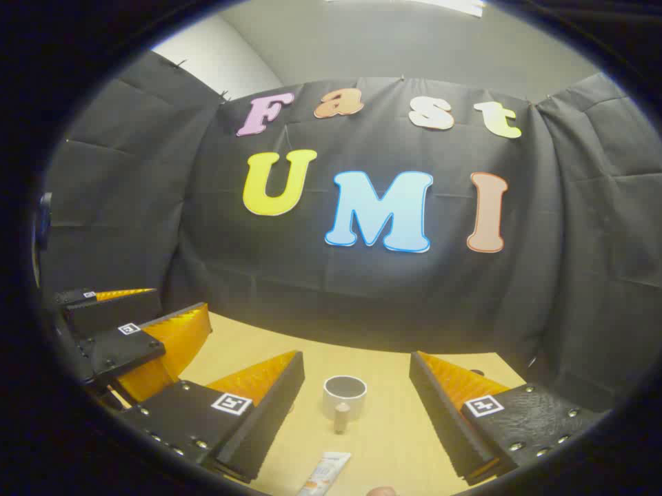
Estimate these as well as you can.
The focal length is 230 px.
Query: Depth to the spot at (487,273), please. I need it in centimetres.
Result: 59.4 centimeters.
Query: camera to the spot at (340,269) distance pls
I need it in centimetres.
Result: 74.6 centimeters from the camera.
Query: What's the camera's distance to the spot at (242,390) (centimetres)?
Result: Roughly 8.2 centimeters from the viewpoint.
Query: How far away does the spot at (370,270) sit from the point where this was shot (centimetres)?
Result: It's roughly 71.6 centimeters from the lens.
Query: quick check: the spot at (520,200) or the spot at (362,133) closer to cam?
Result: It's the spot at (520,200).
Query: Along the viewing direction, how far away is the spot at (185,258) (centimetres)?
Result: Its depth is about 94.2 centimeters.
